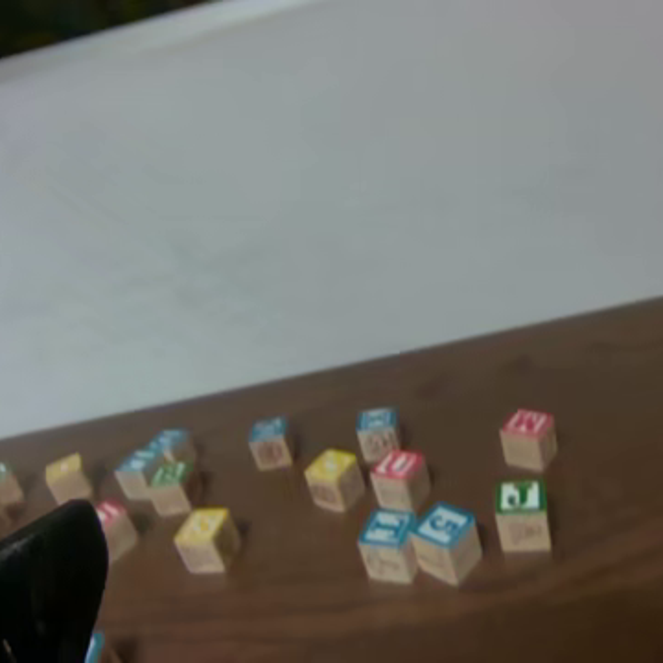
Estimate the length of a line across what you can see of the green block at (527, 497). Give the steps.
Physical span ≈ 3.0 cm
Opposite edges: (496, 497), (546, 497)
Span in pixels = 546 - 496 = 50 px
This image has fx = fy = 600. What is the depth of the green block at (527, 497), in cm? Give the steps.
Depth = focal length * physical span / span in pixels = 600 * 3.0 / 50 = 36.0 cm
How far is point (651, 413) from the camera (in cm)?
46.3
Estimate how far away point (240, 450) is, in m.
0.552
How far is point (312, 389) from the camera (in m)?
0.627
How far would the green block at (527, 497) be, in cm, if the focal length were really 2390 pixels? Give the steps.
Depth = focal length * physical span / span in pixels = 2390 * 3.0 / 50 = 143.4 cm
